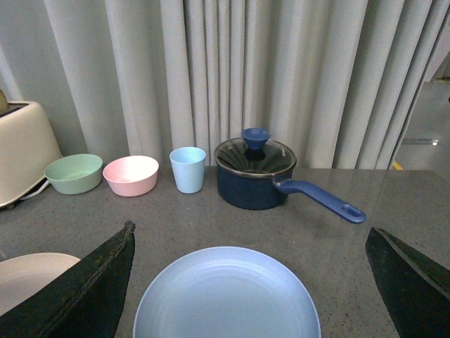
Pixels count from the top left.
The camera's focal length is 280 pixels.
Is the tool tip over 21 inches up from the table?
No
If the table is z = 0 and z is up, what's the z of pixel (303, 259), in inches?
Its height is 0 inches.
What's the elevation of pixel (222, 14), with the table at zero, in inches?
It's 13 inches up.
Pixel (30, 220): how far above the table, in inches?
It's 0 inches up.
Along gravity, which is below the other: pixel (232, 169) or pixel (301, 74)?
It's pixel (232, 169).
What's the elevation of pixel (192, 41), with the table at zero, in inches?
Its height is 12 inches.
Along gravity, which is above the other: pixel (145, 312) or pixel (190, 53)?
Pixel (190, 53) is higher.
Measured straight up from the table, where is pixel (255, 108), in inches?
It's 6 inches up.
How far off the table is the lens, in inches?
The camera is at 14 inches.
